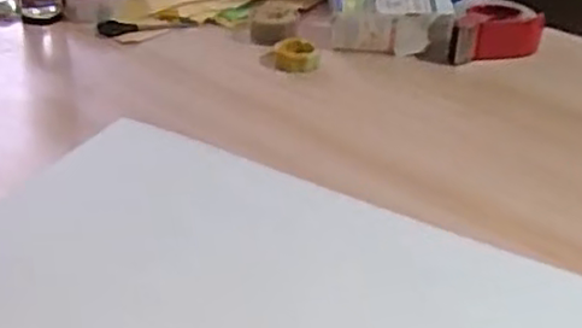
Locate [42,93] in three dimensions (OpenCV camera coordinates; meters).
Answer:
(-0.332, -0.095, 1.055)

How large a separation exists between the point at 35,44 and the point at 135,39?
0.151 meters

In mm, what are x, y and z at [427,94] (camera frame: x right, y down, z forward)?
(180, -92, 1120)

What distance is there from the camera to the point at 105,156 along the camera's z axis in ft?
2.199

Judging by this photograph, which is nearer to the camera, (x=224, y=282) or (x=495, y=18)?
(x=224, y=282)

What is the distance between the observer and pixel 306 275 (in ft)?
1.942

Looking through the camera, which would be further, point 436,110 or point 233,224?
point 436,110

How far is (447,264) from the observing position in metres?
0.615

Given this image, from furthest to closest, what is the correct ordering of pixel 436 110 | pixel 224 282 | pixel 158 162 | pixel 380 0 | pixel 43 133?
pixel 380 0 > pixel 436 110 > pixel 43 133 > pixel 158 162 > pixel 224 282

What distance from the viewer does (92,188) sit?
2.056ft

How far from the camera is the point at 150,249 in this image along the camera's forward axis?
0.591 metres

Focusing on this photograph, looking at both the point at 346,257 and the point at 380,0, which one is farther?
the point at 380,0

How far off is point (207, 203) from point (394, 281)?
152 millimetres

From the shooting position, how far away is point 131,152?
680 mm

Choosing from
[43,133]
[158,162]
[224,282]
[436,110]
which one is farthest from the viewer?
[436,110]

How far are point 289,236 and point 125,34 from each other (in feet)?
2.312

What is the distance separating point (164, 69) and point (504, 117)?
18.45 inches

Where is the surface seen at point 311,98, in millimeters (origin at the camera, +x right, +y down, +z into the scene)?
(26, -88, 1109)

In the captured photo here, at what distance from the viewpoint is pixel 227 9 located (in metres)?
1.312

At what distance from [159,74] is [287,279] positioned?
2.057 ft

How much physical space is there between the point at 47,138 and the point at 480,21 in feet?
2.150

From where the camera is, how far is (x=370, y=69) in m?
1.177

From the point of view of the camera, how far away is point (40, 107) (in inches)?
40.08
